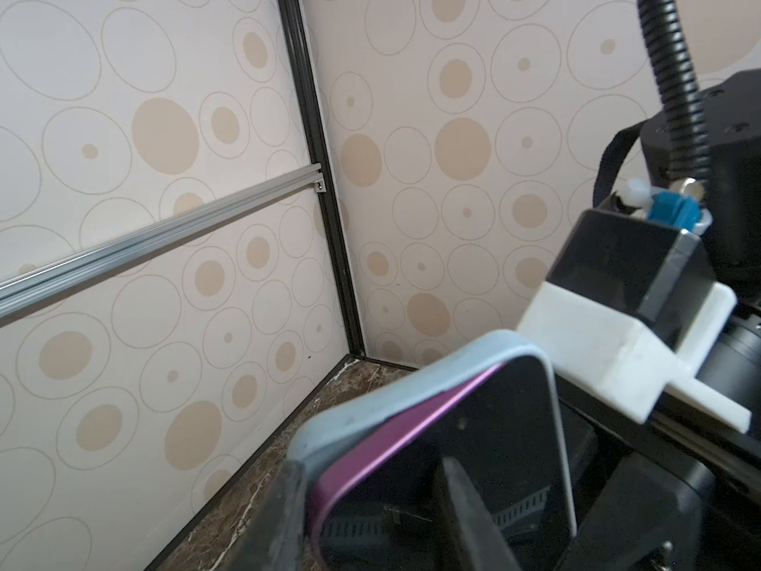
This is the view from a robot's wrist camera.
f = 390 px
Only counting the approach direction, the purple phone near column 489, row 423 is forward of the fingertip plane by 0.6 cm.
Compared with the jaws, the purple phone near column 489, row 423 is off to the right.
